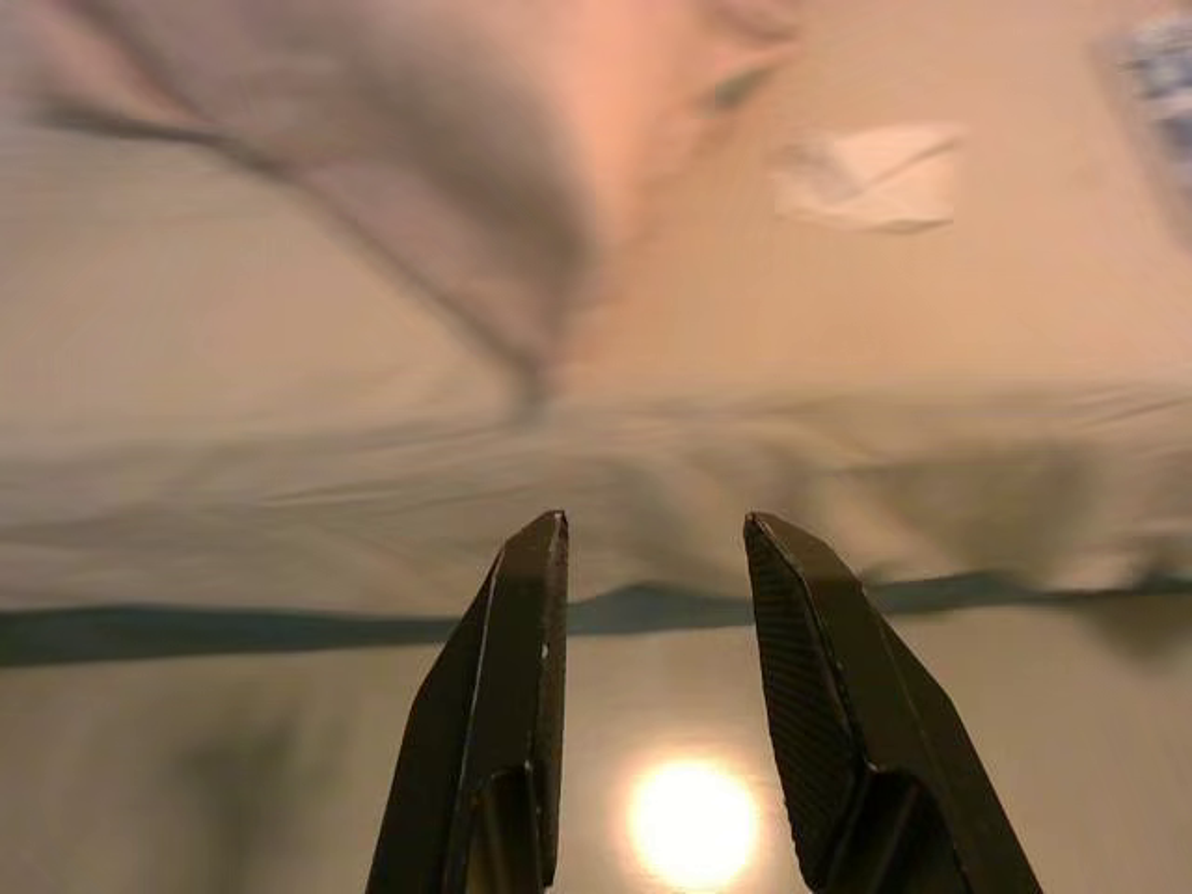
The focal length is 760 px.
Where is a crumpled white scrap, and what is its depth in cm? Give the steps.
Position in the image: (872, 177)
Endpoints: (773, 177), (952, 177)
Span in pixels = 952 - 773 = 179 px
Real span: about 11.2 cm
Distance from the camera = focal length * real span / span in pixels = 760 * 11.2 / 179 = 47.6 cm
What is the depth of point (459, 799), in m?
0.065
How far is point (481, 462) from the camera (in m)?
0.386
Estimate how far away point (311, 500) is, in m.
0.400
